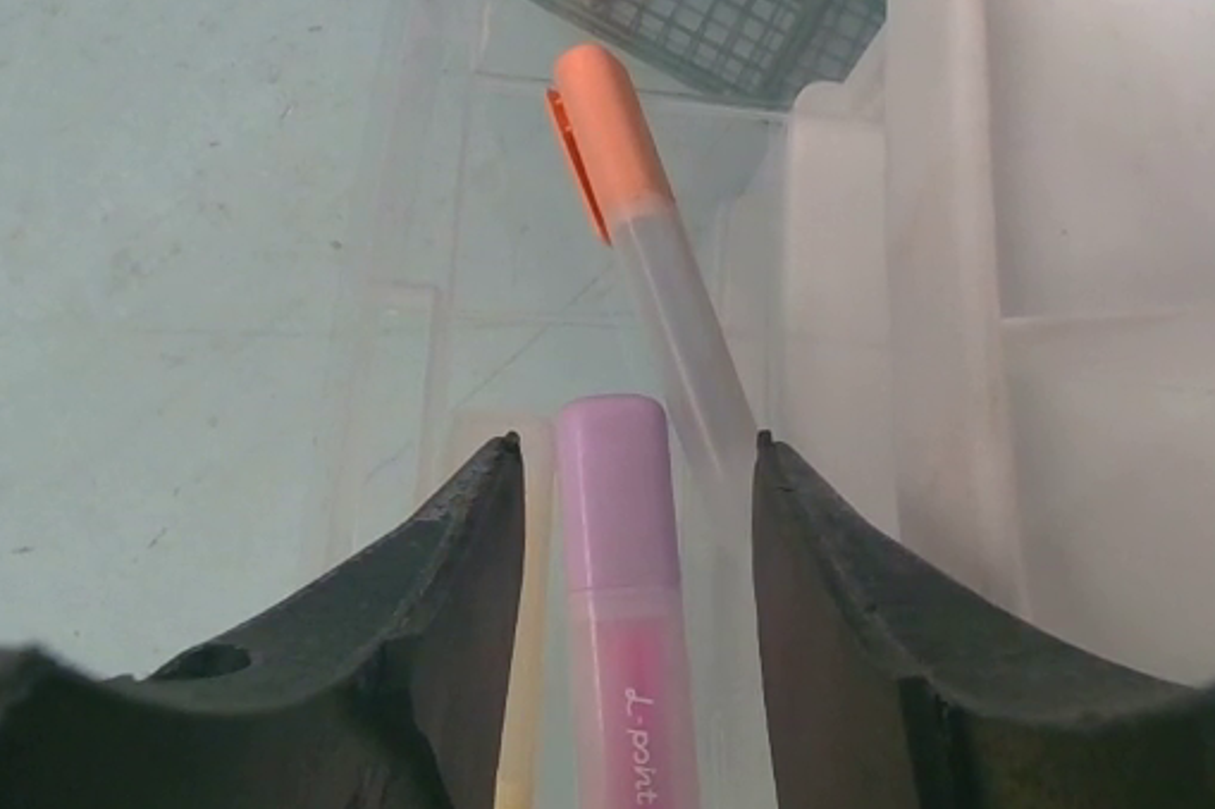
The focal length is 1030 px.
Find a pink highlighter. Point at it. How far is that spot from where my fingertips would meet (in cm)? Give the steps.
Where the fingertips would meet: pixel (637, 458), depth ≈ 14.9 cm
Pink highlighter: pixel (628, 650), depth ≈ 19.5 cm
Ahead = object depth − fingertip depth = 19.5 − 14.9 = 4.6 cm
Right of the fingertips ≈ -0.2 cm
Down from the fingertips ≈ 4.1 cm
Total distance = √(ahead² + right² + down²) = √(4.6² + (-0.2)² + 4.1²) = 6.2 cm
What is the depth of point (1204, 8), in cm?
21.5
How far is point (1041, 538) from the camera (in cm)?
15.6
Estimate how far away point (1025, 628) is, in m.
0.082
